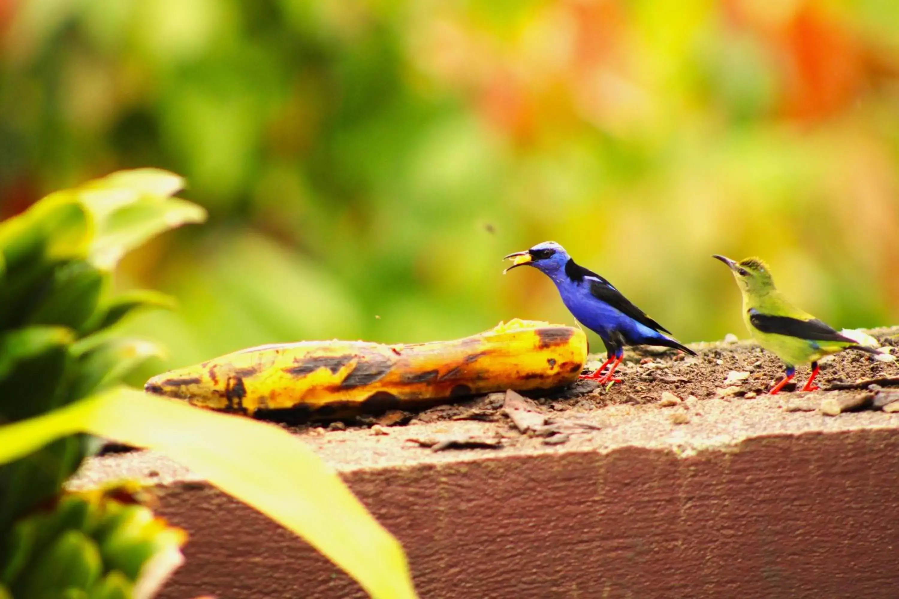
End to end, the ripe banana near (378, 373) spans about 20.4 cm.
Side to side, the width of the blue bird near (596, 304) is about 4.5 cm.
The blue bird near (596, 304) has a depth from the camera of 78.5 cm.
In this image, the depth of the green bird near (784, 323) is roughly 74.2 cm.
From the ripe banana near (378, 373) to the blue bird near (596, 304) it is 11.0 cm.
